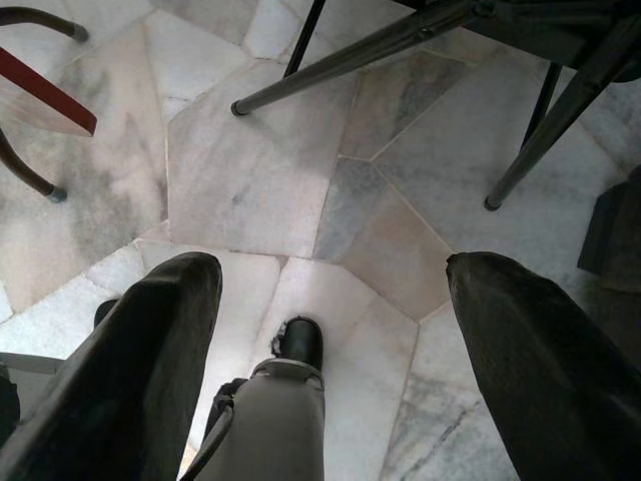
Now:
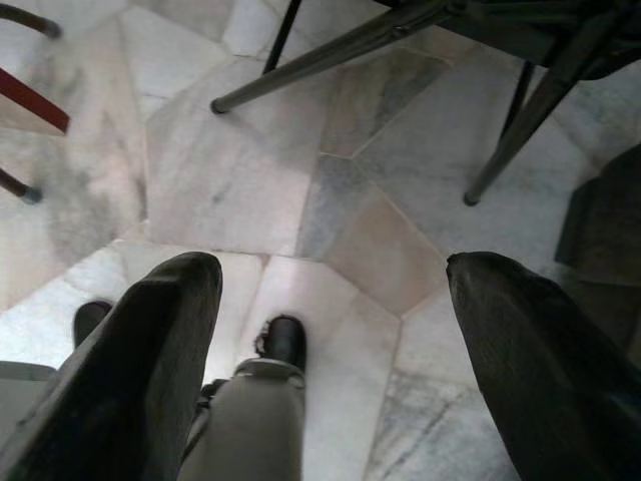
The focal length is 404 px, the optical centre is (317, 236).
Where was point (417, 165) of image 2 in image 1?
[436, 169]
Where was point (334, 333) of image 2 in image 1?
[350, 336]
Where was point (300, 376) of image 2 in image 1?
[319, 377]
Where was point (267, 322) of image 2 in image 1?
[284, 323]
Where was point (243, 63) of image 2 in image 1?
[265, 66]
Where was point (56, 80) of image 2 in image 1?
[83, 82]
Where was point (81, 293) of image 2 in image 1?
[102, 290]
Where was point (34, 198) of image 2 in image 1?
[59, 197]
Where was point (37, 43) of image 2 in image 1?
[65, 47]
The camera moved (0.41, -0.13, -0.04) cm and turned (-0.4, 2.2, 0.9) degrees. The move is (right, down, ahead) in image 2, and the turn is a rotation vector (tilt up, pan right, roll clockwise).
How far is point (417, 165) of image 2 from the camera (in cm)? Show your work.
Same point in image 1: (436, 169)
Lens distortion: small
Corrected for the turn = (436, 169) rotated by (0.4, -2.2, -0.9) degrees = (418, 165)
Disparity in x = 418 - 417 = 1 px, too small to triangulate
Estimated depth ~ 66.8 cm
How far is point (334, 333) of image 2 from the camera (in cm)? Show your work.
Same point in image 1: (350, 336)
Lens distortion: small
Corrected for the turn = (350, 336) rotated by (0.4, -2.2, -0.9) degrees = (336, 332)
Disparity in x = 336 - 334 = 2 px, too small to triangulate
Estimated depth ~ 65.1 cm
